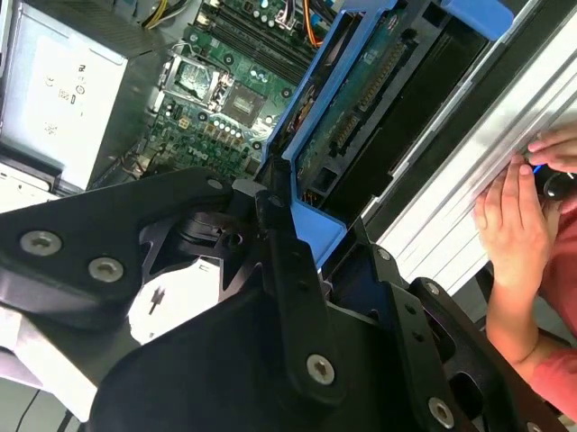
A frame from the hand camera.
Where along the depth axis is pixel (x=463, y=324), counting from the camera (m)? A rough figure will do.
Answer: 0.11
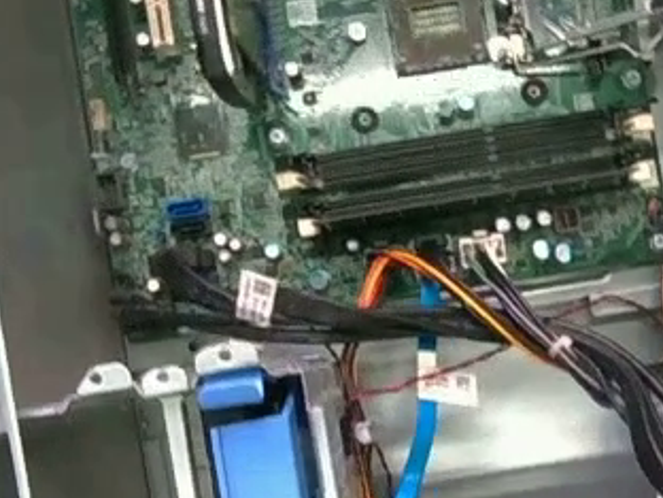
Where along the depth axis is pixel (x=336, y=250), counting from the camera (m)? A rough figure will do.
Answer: 0.37
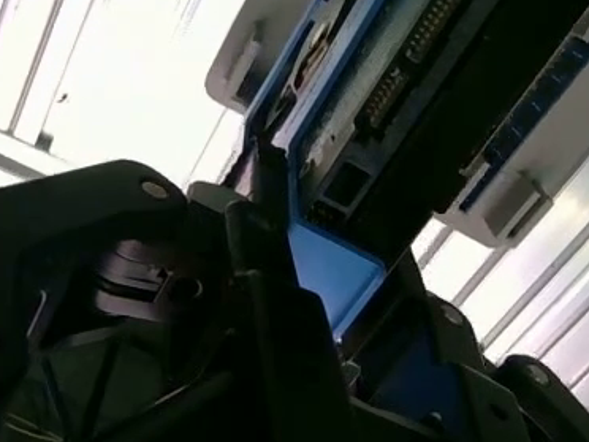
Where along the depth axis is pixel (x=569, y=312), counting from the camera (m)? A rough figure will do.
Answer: 0.43
